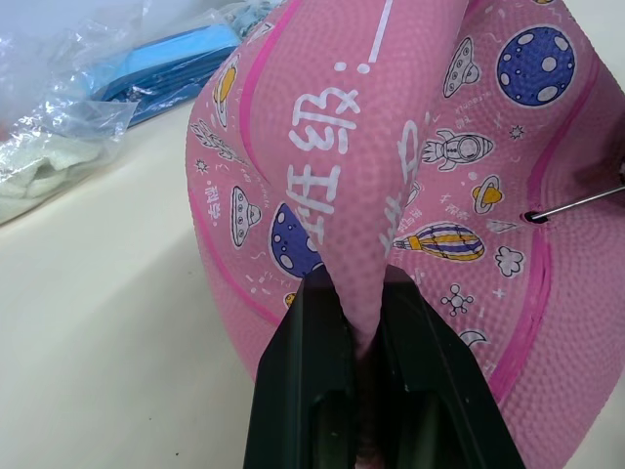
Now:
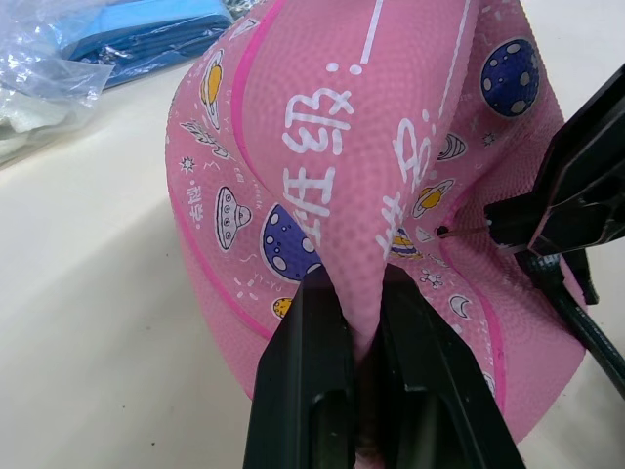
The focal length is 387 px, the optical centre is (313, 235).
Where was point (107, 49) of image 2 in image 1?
[134, 88]
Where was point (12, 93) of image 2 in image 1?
[50, 135]
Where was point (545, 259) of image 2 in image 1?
moved
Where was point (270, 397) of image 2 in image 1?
on the gripper
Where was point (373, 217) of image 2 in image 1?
moved
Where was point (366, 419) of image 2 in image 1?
on the gripper
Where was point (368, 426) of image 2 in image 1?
on the gripper
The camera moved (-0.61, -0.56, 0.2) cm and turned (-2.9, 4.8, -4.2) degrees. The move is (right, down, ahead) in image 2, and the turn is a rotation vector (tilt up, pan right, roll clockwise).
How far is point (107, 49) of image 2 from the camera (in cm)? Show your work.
Match in image 1: (134, 88)
Lens distortion: small
Without the rotation = (134, 88) rotated by (2.9, -4.8, 4.2) degrees = (101, 43)
Disparity in x = 101 - 107 = -6 px, too small to triangulate
Depth ~ 32.6 cm
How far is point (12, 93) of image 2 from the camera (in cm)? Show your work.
Match in image 1: (50, 135)
Lens distortion: too large to triangulate
Depth ~ 24.7 cm
